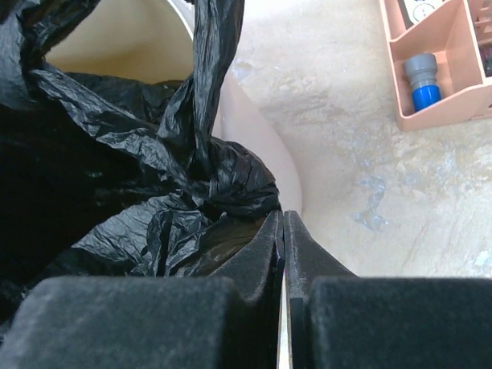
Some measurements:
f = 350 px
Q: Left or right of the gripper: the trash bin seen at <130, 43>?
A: left
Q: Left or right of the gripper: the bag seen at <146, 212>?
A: left
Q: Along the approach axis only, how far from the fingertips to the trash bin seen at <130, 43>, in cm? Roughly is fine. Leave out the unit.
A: 14
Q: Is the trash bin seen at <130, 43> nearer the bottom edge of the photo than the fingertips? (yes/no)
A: No.
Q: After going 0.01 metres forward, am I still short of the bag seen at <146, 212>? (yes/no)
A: Yes.
